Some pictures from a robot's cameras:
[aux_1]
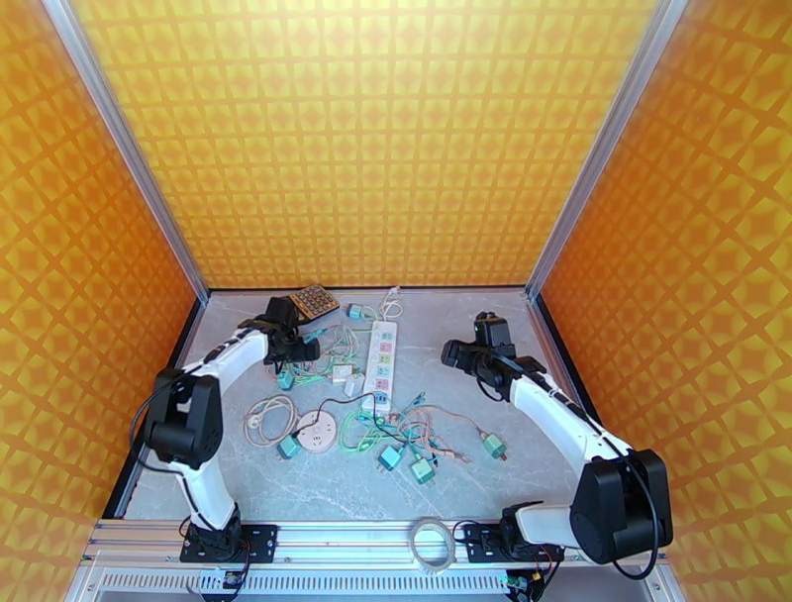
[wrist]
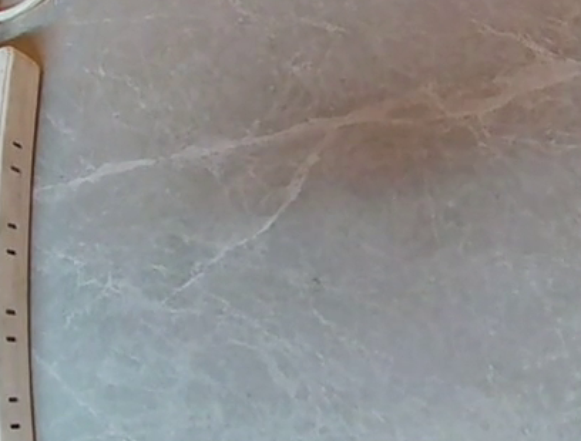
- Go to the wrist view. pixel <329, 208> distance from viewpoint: 25 cm.
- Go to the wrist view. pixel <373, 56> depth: 26 cm.
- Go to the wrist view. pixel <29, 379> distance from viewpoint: 27 cm.
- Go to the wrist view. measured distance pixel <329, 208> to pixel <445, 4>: 11 cm.
